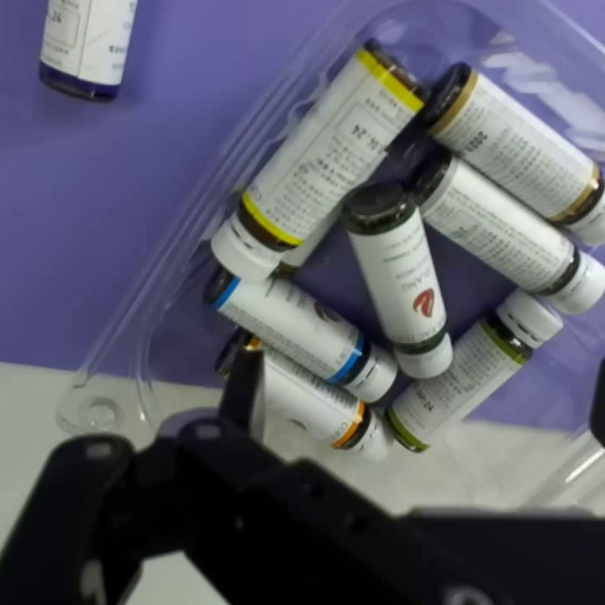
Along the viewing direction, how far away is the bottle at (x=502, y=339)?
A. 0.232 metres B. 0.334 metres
A.
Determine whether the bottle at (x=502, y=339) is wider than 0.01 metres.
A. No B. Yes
B.
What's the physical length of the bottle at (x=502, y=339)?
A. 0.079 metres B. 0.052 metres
A.
